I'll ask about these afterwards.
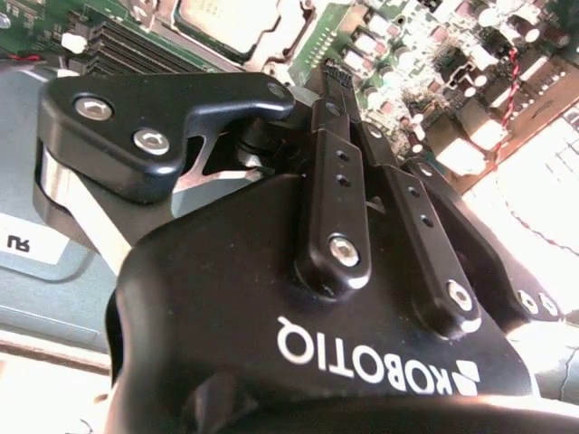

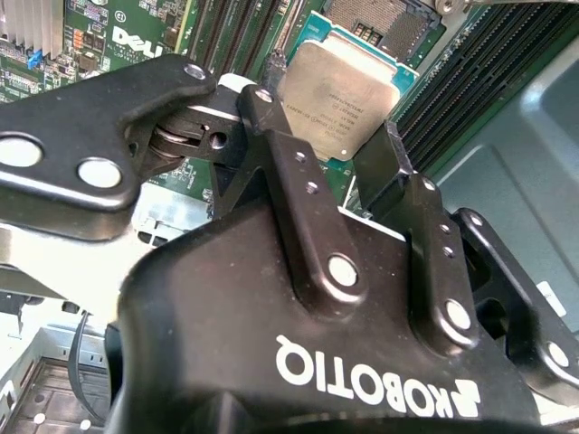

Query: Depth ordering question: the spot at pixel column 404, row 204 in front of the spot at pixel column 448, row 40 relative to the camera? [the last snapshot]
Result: Yes.
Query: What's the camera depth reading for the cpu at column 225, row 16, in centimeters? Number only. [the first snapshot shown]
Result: 17.4
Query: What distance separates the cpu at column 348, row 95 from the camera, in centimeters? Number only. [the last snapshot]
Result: 12.3
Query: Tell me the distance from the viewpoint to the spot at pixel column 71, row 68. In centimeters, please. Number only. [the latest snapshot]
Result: 19.0
